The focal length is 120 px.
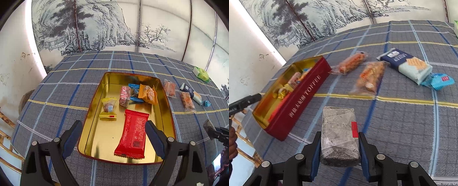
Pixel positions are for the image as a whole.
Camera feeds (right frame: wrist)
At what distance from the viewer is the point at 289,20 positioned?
2.415 ft

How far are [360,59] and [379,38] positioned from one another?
0.16 meters

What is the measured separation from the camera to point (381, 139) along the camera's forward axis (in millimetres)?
139

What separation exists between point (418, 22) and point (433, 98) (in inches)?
18.12

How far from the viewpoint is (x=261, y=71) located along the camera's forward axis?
98.4 cm

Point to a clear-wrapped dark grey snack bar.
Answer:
(339, 129)

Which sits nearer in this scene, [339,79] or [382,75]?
[382,75]

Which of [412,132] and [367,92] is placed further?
[367,92]

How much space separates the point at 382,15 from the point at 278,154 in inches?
32.24

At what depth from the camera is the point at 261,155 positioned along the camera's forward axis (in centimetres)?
20.3

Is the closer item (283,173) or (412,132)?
(283,173)

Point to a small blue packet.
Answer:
(440, 81)

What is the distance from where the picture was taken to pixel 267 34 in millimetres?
881

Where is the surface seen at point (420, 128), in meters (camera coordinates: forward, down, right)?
(0.123, 0.044, 0.104)

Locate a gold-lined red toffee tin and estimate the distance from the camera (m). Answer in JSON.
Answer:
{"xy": [301, 98], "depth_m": 0.244}

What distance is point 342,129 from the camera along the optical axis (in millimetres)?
106

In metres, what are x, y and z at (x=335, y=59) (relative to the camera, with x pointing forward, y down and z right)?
(0.366, -0.111, -0.024)

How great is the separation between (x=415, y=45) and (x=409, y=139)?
261 millimetres

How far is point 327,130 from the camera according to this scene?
105mm

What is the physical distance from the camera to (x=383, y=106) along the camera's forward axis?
17.4 cm
